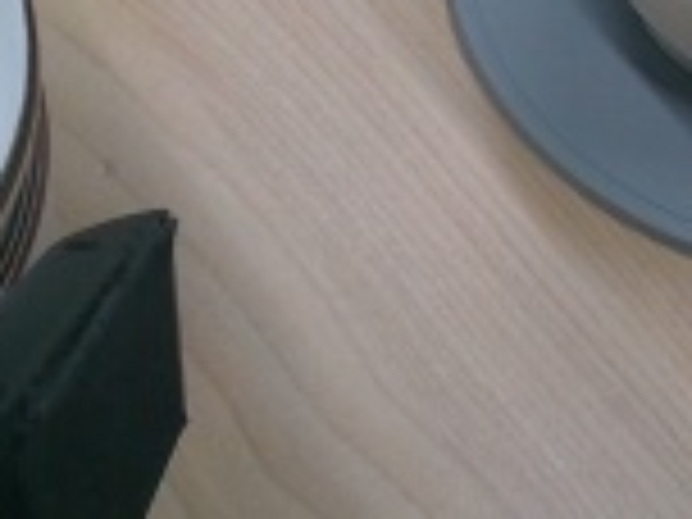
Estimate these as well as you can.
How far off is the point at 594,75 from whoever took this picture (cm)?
23.5 cm
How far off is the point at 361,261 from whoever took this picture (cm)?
20.8 cm
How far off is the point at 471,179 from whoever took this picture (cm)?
22.2 cm
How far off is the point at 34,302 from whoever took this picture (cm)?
8.2 cm
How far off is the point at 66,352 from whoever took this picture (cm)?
7.5 cm
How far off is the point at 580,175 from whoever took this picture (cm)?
22.3 cm
